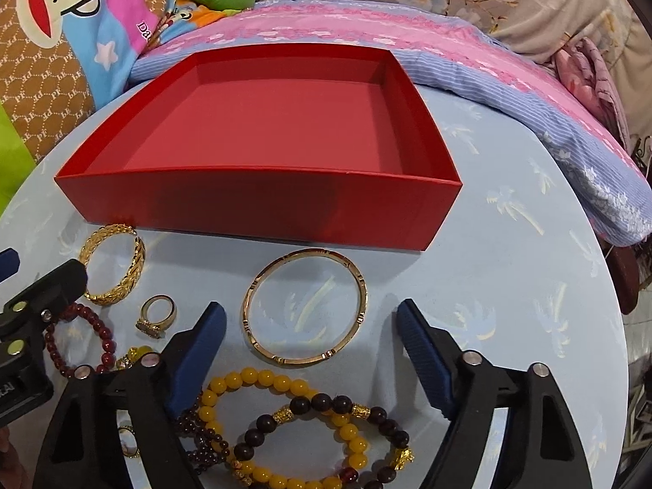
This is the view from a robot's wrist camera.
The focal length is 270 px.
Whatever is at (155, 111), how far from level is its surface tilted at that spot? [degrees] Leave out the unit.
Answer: 89
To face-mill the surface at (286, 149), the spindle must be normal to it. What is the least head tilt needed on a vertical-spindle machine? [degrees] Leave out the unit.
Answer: 2
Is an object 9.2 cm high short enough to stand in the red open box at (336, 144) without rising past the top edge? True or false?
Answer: false
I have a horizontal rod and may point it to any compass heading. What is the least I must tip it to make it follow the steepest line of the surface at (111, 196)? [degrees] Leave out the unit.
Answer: 88
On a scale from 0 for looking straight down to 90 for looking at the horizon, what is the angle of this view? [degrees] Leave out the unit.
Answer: 34
